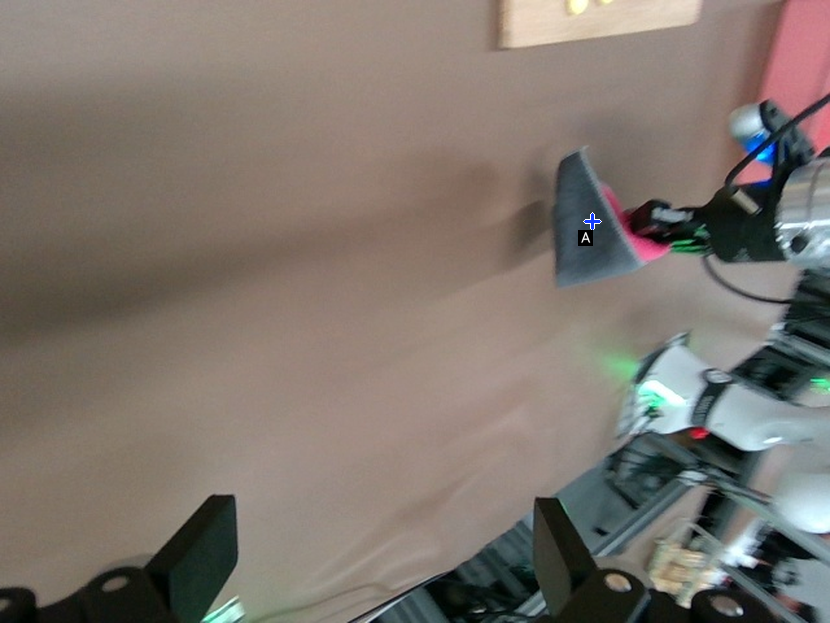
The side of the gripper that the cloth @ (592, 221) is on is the right.
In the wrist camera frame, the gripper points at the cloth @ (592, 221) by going up.
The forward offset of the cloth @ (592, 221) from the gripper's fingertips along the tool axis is thirty-eight centimetres.
